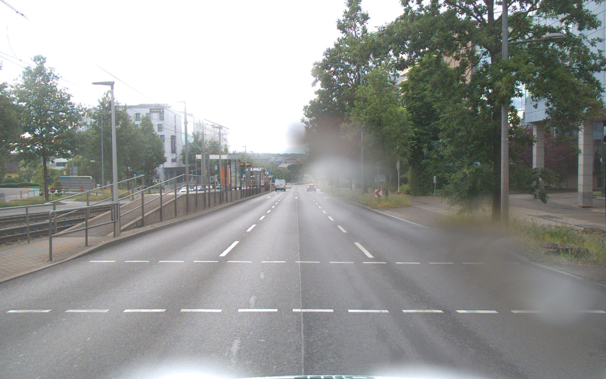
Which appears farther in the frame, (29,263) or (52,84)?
(52,84)

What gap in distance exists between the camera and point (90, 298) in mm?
6914

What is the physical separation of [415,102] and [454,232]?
113 feet

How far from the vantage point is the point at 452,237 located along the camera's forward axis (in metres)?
15.8

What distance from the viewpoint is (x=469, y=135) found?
54.2 feet

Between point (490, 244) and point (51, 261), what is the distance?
33.5 feet

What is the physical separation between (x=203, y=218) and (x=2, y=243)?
9.78 meters

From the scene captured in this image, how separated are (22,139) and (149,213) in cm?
3802

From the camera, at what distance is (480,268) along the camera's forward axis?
32.5ft

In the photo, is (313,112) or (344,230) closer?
(344,230)

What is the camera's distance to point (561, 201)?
3912 cm

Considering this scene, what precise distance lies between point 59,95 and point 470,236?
1926 inches

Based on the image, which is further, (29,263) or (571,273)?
(29,263)

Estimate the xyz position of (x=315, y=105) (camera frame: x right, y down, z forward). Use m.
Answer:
(0.66, -6.75, 44.79)

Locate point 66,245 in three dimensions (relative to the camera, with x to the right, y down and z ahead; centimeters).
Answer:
(-578, 136, 1220)

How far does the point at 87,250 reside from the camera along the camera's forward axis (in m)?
11.4

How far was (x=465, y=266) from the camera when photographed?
10062 millimetres

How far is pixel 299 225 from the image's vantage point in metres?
19.6

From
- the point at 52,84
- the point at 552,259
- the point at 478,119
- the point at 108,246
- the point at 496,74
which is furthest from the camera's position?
the point at 52,84

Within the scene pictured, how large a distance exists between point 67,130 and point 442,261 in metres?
47.5

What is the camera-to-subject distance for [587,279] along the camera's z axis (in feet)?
28.4

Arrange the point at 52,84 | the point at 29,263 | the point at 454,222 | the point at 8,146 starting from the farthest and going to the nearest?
the point at 52,84 > the point at 8,146 > the point at 454,222 > the point at 29,263

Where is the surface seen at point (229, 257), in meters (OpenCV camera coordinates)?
(-1.70, 1.47, 11.07)
